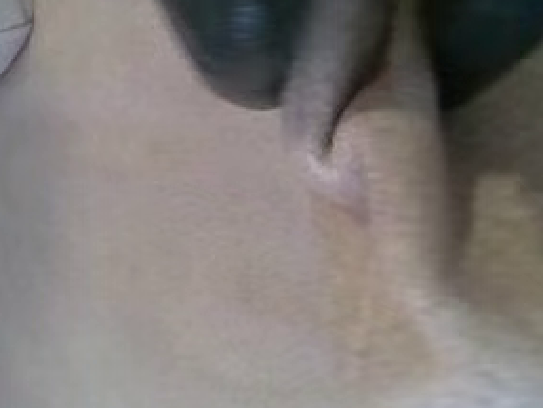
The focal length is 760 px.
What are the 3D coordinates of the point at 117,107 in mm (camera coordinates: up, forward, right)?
(40, 320, -64)

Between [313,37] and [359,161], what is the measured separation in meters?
0.013

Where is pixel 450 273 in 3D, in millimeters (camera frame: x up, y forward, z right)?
(-7, 75, 17)

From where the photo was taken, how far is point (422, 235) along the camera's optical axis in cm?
7.4

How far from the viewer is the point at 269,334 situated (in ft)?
0.988

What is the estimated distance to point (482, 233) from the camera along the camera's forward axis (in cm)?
8.1

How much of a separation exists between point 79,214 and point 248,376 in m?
0.117

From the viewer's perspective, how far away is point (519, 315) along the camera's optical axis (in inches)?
3.01

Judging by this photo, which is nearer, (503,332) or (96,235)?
(503,332)

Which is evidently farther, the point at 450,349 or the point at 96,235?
the point at 96,235

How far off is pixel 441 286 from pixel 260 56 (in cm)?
2.8

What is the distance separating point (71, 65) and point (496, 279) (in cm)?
28.5

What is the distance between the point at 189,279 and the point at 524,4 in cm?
26.7

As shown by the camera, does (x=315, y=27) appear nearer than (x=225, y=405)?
Yes

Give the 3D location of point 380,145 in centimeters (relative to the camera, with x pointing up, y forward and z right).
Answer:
(0.6, 7.4, 1.1)

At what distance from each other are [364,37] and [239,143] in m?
0.203

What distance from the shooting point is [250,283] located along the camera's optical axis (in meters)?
0.298

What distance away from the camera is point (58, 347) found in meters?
0.435

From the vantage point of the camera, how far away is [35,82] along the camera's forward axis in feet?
1.178

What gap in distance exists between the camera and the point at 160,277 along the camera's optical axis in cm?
33.9

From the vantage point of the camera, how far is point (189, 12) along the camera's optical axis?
70mm
